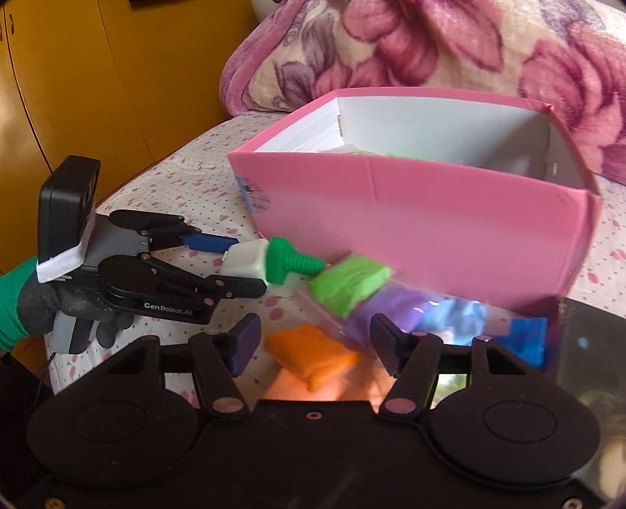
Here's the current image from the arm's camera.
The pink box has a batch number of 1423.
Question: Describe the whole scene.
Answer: An open pink box with a white interior sits on a white sheet with a pink pattern, with a floral blanket behind it and yellowish-brown cabinet doors to the left. Small packets in green, purple, blue and orange lie in front of the box. A gloved hand on the left holds a black gripper that is grasping a small white bottle with a green top, and more black gripper parts fill the bottom of the view.

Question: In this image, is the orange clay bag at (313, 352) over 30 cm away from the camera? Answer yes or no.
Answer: No.

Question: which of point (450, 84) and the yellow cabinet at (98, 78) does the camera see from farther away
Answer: The yellow cabinet at (98, 78).

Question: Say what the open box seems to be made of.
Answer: Cardboard

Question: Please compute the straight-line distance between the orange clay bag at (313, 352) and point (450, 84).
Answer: 43.1 cm.

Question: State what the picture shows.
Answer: A hand-held black gripper holds a white bottle with a green top near an open pink box and several colourful packets on a patterned sheet.

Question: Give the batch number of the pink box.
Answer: 1423

